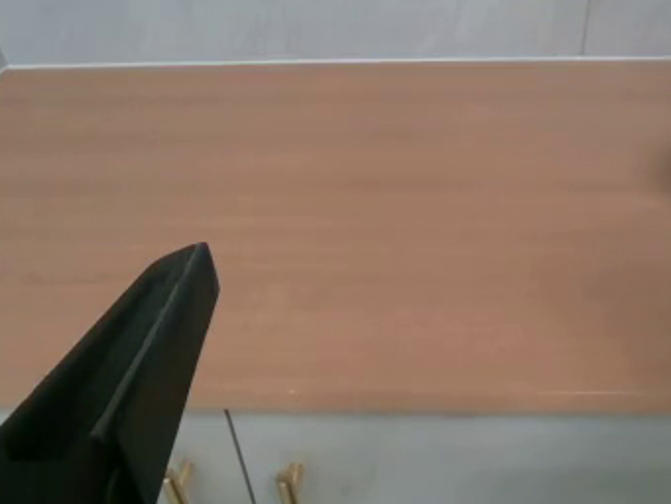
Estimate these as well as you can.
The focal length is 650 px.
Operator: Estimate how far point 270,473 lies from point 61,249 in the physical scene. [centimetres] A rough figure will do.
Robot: 25cm.
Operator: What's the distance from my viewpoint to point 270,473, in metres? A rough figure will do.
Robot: 0.46m.
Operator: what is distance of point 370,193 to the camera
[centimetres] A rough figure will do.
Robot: 58cm.
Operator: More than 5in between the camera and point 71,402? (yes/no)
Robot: No.
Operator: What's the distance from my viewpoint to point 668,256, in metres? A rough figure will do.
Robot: 0.47m.
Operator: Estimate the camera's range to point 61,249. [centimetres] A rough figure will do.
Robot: 55cm.
